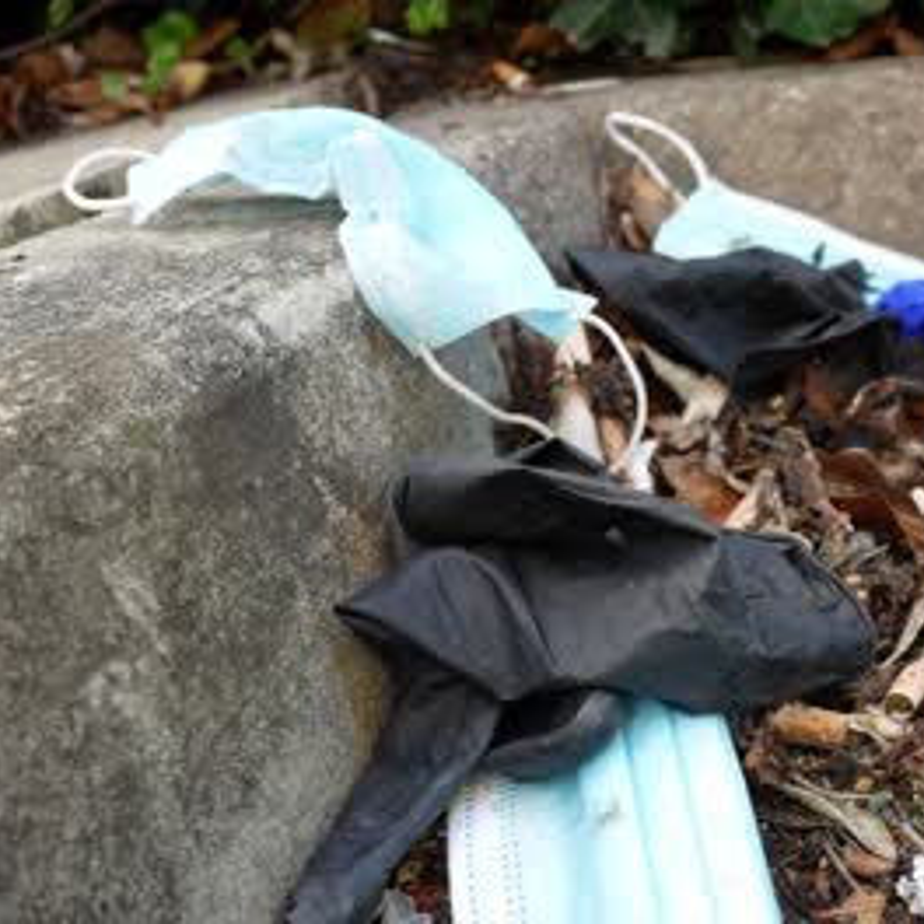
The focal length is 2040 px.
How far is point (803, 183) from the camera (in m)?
0.842
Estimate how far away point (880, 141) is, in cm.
83.9
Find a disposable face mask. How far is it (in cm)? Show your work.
Position in the image: (386, 222)
Edges: (99, 152), (638, 376)
Span in the image = sqrt((638 - 99)^2 + (376 - 152)^2) = 584 px
Physical span ≈ 18.1 cm
Depth = focal length * physical span / span in the image = 2040 * 18.1 / 584 = 63.2 cm
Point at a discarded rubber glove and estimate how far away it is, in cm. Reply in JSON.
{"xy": [757, 316], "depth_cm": 74.6}
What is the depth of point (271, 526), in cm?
53.6
